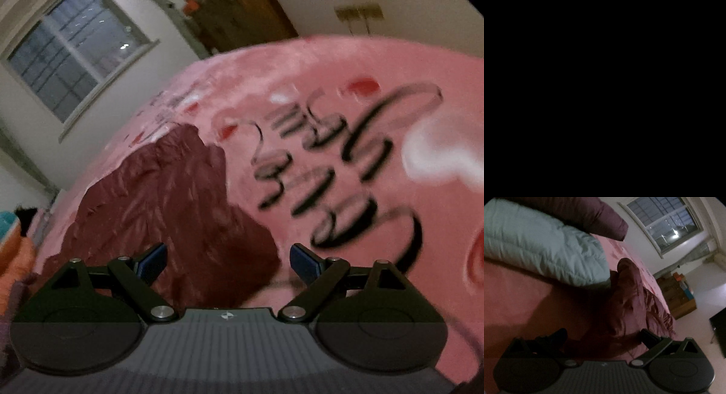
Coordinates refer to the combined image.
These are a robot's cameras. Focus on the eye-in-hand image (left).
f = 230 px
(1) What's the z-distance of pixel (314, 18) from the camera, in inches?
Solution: about 40 inches
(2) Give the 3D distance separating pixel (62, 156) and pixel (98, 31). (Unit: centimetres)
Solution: about 147 centimetres
